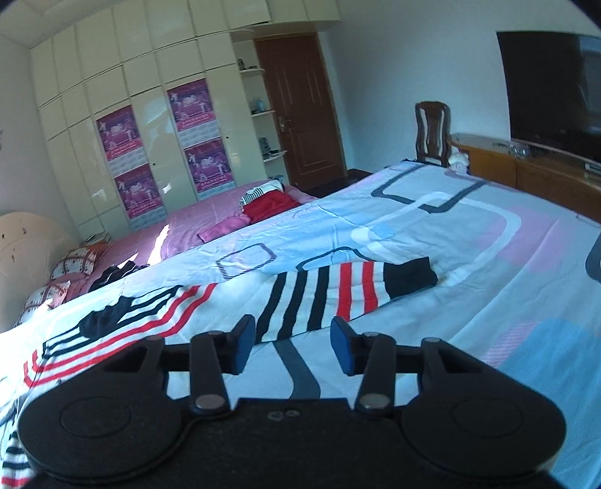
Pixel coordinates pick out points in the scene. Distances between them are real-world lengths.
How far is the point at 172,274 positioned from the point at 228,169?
235.0 cm

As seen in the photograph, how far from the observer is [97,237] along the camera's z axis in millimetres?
2284

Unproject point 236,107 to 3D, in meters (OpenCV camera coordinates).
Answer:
(-0.587, -1.484, 2.473)

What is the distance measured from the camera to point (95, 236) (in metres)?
2.30

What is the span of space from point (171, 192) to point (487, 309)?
2.81 metres

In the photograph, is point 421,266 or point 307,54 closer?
point 421,266

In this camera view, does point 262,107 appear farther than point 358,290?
Yes

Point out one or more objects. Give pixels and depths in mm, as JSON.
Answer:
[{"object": "low cabinet", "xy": [526, 165], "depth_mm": 1098}, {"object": "wooden chair", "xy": [432, 131], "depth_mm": 2093}]

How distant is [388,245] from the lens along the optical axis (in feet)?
1.58

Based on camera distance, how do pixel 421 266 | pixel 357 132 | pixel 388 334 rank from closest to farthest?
pixel 388 334, pixel 421 266, pixel 357 132

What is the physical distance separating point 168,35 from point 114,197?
1696 millimetres

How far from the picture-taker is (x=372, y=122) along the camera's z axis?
2.90 meters

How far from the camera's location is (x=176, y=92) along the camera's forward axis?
2.18 m

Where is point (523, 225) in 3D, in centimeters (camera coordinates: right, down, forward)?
(41.3, -5.7, 38.7)

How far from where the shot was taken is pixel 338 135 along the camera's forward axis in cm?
348.6

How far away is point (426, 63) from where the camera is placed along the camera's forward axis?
1.81m

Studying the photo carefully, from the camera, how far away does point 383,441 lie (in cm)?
4.7

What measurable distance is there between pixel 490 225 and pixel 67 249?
2.81 metres
